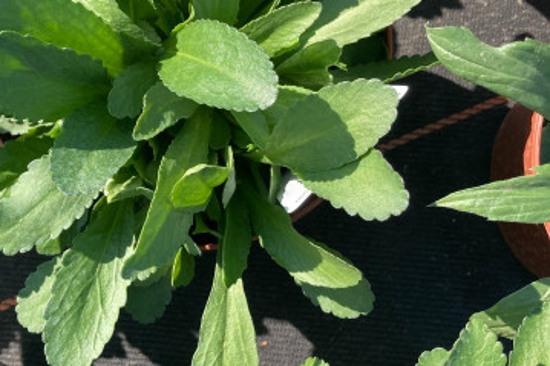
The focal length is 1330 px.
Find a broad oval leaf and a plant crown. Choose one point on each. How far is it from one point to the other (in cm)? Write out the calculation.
Broad oval leaf: pixel (218, 68), depth ~ 62.6 cm
Plant crown: pixel (152, 42), depth ~ 66.6 cm
Difference across the image ~ 3.3 cm
Depth difference = 66.6 - 62.6 = 4.0 cm
Total distance = sqrt(difference across the image**2 + depth difference**2) = sqrt(3.3**2 + 4.0**2) = 5.2 cm
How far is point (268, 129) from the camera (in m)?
0.674
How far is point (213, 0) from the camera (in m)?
0.662
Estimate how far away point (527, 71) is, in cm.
67.2
